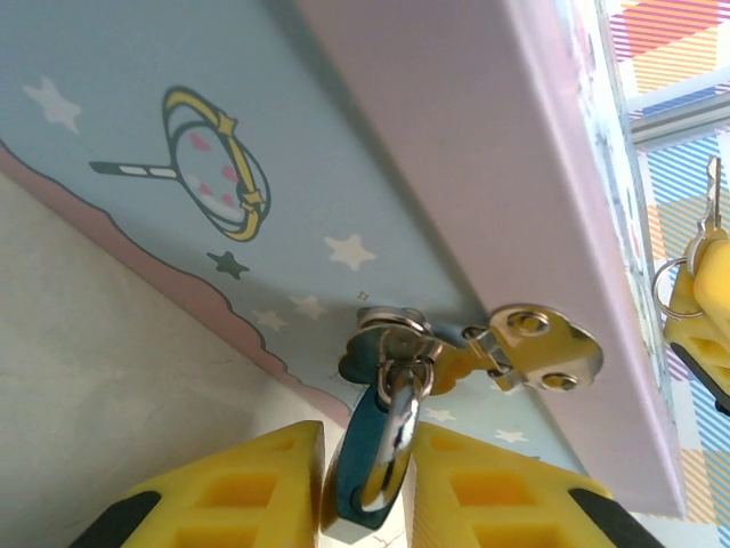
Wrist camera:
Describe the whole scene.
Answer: Yellow gripper fingers reach toward a teal padlock hanging from a shiny metal hasp. The hasp is fixed to a pastel box or panel with a pink edge and a blue face printed with stars. At the right, a key on a ring is held by another yellow gripper above a colourful checked surface.
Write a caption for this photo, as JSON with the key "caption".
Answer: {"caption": "Yellow gripper fingers at a padlock on a pastel box"}
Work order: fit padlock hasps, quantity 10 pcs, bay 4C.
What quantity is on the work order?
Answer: The work order lists a quantity of 10 pcs.
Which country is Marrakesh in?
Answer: Morocco
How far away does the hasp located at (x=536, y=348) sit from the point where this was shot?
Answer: Roughly 6.5 cm
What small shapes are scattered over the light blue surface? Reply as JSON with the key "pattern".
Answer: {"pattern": "stars"}
